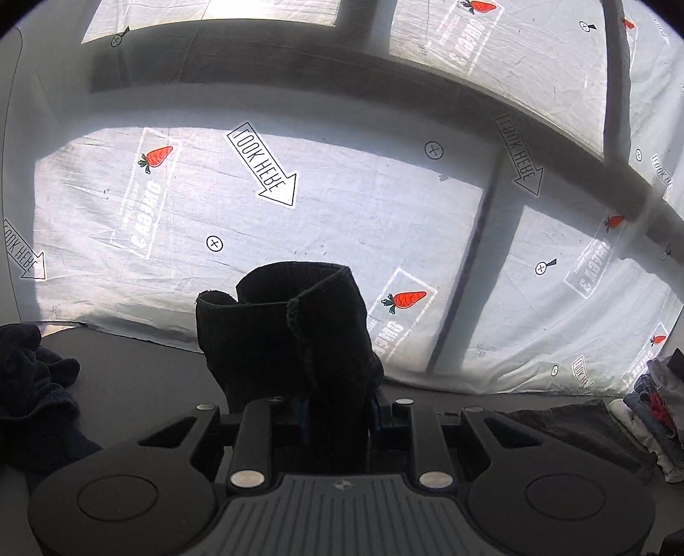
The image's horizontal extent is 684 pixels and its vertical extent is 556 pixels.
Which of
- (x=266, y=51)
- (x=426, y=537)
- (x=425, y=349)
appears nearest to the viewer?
(x=426, y=537)

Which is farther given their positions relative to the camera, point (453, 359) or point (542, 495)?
point (453, 359)

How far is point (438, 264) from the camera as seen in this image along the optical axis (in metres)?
0.493

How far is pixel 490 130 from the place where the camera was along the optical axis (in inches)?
15.50

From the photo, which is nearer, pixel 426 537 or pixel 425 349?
pixel 426 537

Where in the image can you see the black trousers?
(291, 334)

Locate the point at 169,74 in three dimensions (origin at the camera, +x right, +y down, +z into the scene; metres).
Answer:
(-0.259, -0.362, 0.331)

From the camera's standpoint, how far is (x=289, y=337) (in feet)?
0.407

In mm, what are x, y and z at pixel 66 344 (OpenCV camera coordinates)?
(-484, 54, 411)

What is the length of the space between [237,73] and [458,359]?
0.608 metres

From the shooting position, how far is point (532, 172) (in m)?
0.421

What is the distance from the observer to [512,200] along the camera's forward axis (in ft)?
1.454

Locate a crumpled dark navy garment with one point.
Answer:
[34, 394]

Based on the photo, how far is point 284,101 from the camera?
37.2cm

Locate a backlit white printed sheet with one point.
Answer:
(342,205)

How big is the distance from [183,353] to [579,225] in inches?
29.32

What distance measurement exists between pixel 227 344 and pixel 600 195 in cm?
66.6

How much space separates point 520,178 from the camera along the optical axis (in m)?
0.426

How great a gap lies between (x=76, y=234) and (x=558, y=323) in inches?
36.91

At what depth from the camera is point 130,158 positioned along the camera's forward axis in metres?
0.389
